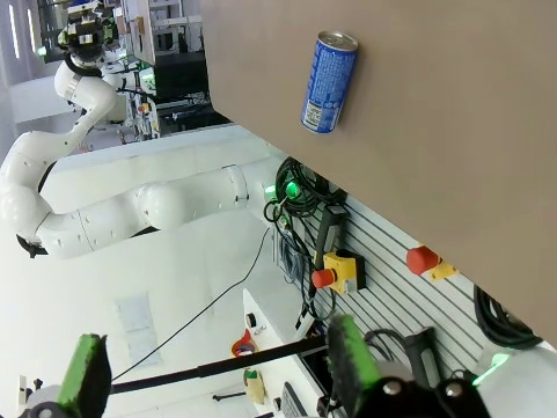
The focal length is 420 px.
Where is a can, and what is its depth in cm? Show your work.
Position in the image: (328, 82)
Endpoints: (309, 78), (349, 87)
Apparent size = √((349 − 309)² + (87 − 78)²) = 41 px
True size ≈ 5.2 cm
Distance = focal length × true size ÷ apparent size = 420 × 5.2 ÷ 41 = 53.3 cm
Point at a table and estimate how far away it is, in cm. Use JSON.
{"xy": [478, 72], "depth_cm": 31.1}
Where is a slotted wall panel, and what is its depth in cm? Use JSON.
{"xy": [397, 281], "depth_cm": 72.5}
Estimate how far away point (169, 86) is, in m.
2.95
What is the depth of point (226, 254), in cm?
224.6
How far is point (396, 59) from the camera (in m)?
0.41
